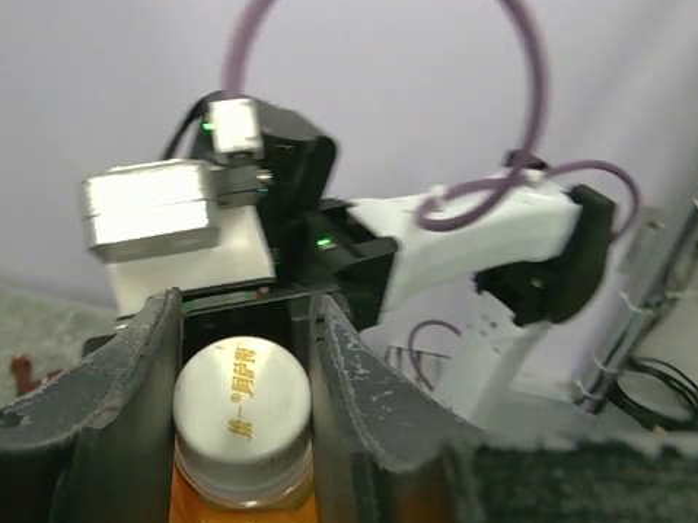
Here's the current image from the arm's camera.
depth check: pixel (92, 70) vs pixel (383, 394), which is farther pixel (92, 70)
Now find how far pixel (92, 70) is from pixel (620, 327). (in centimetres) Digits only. 78.9
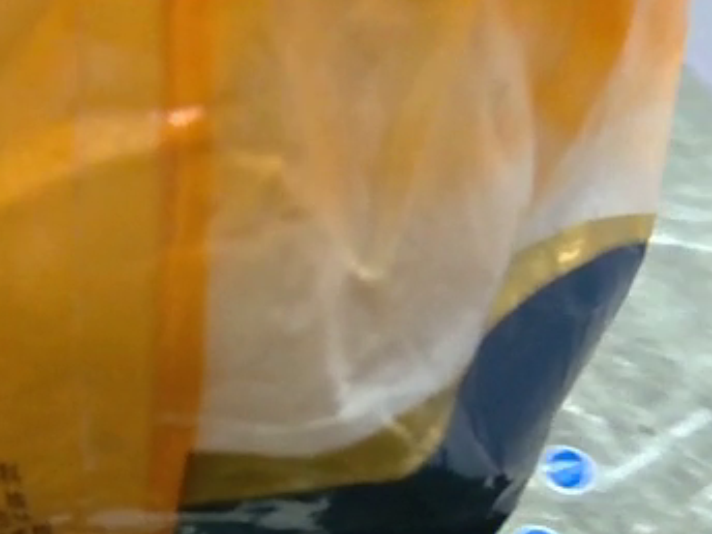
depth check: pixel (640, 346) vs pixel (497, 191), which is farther pixel (640, 346)
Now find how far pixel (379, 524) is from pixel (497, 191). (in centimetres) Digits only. 2.6
